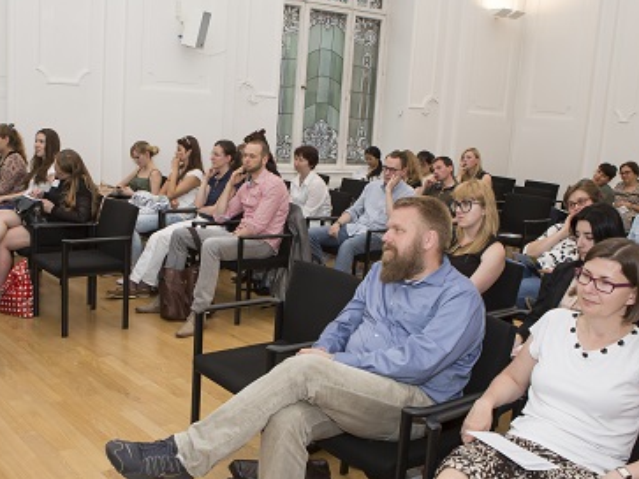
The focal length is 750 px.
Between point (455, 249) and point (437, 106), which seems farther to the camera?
point (437, 106)

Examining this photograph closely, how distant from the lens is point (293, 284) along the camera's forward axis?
3.33 meters

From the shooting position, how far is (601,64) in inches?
369

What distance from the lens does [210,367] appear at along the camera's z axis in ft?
10.2

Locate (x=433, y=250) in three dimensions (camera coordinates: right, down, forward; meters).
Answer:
(0.41, 0.04, 2.73)

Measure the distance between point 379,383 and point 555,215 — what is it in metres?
5.02

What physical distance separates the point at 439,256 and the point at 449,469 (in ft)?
2.78

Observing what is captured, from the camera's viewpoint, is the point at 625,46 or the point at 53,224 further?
the point at 625,46

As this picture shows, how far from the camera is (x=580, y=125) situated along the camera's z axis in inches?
383

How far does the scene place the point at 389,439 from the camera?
2.55 m

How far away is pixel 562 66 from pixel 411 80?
2.03 meters

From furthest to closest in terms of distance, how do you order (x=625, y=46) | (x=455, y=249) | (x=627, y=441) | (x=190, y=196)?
(x=625, y=46)
(x=190, y=196)
(x=455, y=249)
(x=627, y=441)

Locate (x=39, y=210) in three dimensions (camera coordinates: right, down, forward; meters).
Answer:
(-2.10, -0.22, 5.51)

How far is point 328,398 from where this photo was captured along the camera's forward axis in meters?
2.44

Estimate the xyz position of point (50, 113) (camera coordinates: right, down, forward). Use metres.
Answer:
(-2.55, -1.19, 6.98)

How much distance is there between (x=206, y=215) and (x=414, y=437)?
3756 millimetres

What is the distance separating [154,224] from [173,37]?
249 cm

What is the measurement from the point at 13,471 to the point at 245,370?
1.06 m

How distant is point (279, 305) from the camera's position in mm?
3318

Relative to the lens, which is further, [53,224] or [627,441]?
[53,224]

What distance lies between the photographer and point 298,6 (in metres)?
8.99

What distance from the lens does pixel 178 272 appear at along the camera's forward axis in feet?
17.4

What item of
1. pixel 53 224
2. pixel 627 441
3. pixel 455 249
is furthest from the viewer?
pixel 53 224
